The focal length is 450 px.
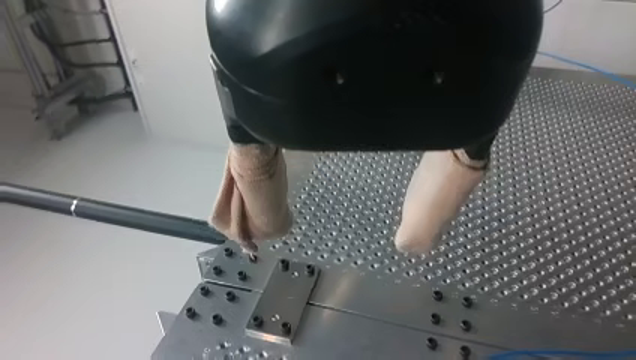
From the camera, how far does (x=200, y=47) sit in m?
1.680

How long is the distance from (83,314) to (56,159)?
869 mm

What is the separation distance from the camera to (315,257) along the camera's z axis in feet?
1.752

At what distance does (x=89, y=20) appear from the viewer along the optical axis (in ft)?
6.449

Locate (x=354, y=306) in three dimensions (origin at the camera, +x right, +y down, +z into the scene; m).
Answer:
(0.033, 0.118, 0.476)

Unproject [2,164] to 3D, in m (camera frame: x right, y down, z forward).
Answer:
(-1.353, -0.126, 1.922)

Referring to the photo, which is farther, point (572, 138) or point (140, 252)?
point (140, 252)

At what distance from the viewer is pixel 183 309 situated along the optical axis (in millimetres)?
478

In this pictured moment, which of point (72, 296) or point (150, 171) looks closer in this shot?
point (72, 296)

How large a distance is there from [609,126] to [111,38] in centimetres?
195.5

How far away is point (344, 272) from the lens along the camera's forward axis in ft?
1.689

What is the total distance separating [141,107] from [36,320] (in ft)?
3.137

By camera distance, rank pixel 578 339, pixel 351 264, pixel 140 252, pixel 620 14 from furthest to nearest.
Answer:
pixel 140 252 > pixel 620 14 > pixel 351 264 > pixel 578 339

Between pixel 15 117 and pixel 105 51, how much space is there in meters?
0.633

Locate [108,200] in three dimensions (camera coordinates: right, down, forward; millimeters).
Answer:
(-811, 23, 1730)

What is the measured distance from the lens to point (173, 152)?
1984 mm

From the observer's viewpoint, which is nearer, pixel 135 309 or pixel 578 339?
pixel 578 339

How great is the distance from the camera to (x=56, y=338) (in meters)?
1.308

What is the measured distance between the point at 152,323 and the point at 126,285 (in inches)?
7.24

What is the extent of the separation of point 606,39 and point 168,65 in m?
1.494

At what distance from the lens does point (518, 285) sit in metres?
0.499

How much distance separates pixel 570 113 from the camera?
0.808 m

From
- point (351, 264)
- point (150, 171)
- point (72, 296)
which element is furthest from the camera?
point (150, 171)
